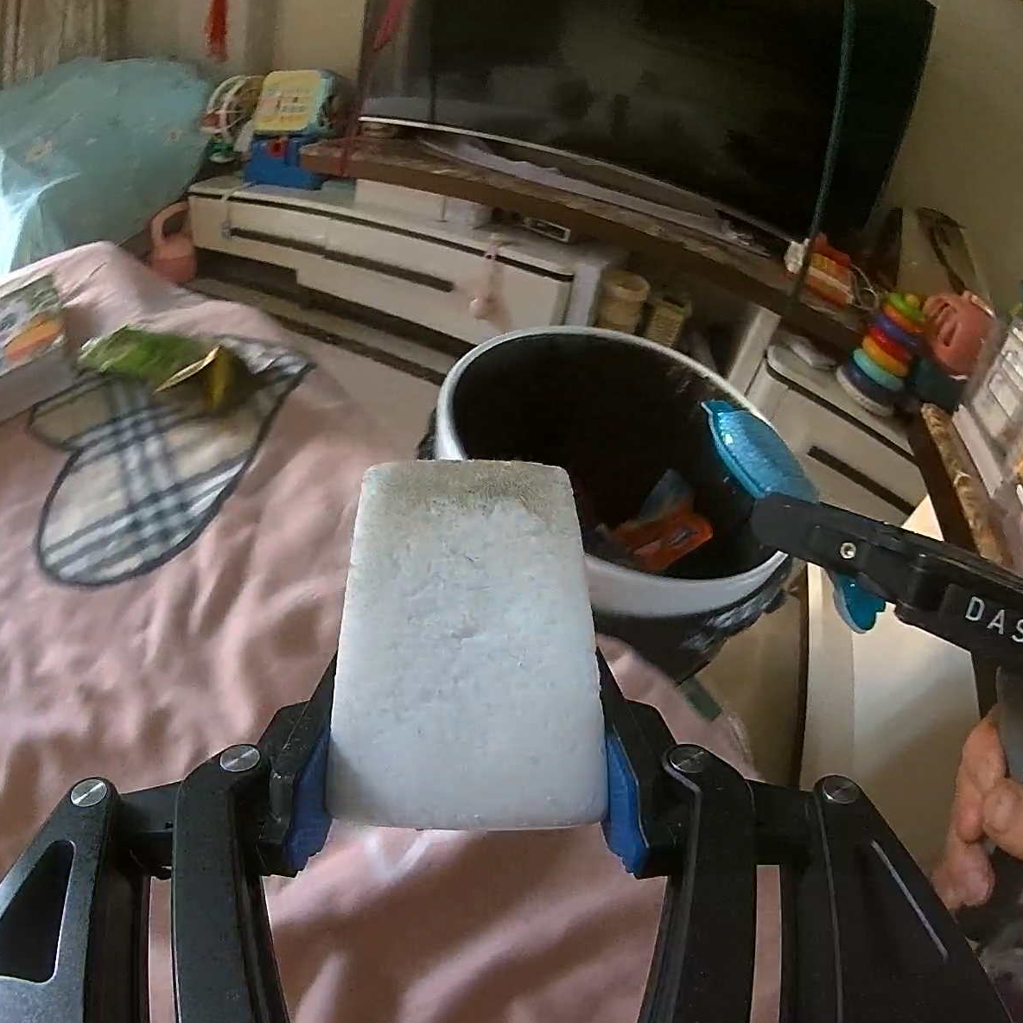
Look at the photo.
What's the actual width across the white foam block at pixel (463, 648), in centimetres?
A gripper closing on the white foam block at pixel (463, 648) needs an opening of about 4.8 cm.
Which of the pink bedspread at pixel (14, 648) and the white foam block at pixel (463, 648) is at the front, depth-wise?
Comparing the pink bedspread at pixel (14, 648) and the white foam block at pixel (463, 648), the smaller distance from the camera belongs to the white foam block.
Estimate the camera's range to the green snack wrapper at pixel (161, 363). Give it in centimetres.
Seen from the camera, the green snack wrapper at pixel (161, 363) lies at a depth of 25.8 cm.
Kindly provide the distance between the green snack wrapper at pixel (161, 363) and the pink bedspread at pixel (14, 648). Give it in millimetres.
The Euclidean distance from the green snack wrapper at pixel (161, 363) to the pink bedspread at pixel (14, 648) measures 174 mm.
